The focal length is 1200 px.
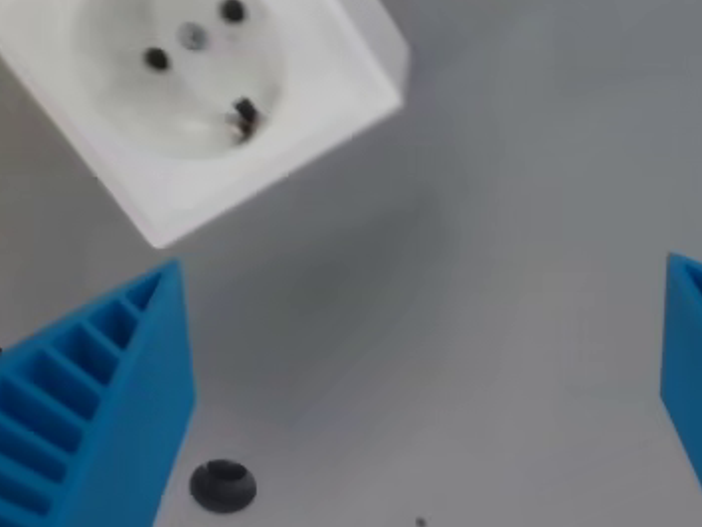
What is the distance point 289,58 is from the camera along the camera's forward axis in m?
0.225

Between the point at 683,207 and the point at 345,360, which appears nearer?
the point at 683,207

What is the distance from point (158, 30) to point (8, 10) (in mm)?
29

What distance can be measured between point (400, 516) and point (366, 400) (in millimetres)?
38

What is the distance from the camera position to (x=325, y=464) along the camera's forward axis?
1.061 feet

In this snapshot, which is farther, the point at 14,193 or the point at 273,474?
the point at 273,474

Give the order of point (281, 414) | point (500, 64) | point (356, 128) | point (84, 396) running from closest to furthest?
point (84, 396)
point (356, 128)
point (500, 64)
point (281, 414)

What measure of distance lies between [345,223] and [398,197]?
1.5 centimetres

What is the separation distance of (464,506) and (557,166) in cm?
10.1

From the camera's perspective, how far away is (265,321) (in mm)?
306

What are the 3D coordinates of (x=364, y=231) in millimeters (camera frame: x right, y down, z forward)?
(3, -8, 294)

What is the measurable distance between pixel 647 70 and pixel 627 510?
12.4 cm

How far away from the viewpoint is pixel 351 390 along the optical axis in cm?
31.3

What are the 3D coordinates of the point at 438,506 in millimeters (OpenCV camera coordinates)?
(24, 67, 327)

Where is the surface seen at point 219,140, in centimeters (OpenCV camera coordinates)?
(-2.6, -2.4, 23.9)

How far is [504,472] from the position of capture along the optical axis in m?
0.322

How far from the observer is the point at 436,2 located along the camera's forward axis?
0.270 meters

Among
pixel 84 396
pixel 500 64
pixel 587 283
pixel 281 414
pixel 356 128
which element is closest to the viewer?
pixel 84 396

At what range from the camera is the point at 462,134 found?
0.928 feet

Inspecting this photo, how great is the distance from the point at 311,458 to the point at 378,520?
0.089 feet

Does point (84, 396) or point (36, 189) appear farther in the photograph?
point (36, 189)

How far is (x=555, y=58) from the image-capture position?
274 mm

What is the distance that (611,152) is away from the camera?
11.13 inches
